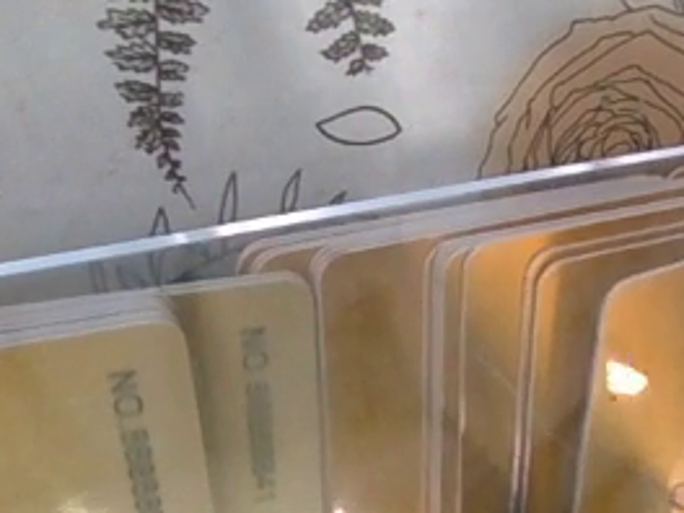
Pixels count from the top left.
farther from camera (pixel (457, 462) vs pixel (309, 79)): Pixel (457, 462)
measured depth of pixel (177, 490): 136 millimeters
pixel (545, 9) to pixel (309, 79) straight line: 28 millimeters
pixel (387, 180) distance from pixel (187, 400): 34 millimeters
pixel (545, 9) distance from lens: 128 millimeters
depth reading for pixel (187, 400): 134 millimeters
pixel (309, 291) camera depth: 135 millimeters
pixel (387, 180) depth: 132 millimeters
